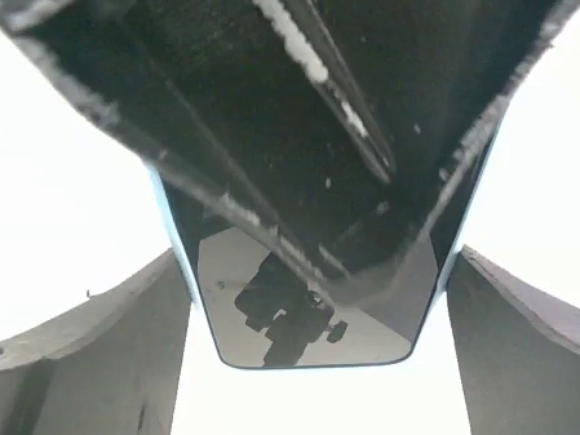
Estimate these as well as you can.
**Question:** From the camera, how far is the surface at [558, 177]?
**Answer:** 565 millimeters

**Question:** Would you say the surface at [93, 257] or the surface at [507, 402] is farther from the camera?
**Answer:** The surface at [93, 257]

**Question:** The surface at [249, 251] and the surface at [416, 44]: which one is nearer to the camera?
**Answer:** The surface at [416, 44]

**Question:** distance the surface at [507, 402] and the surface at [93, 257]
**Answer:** 318 millimeters

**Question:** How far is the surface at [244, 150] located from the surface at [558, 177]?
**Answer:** 588 millimeters

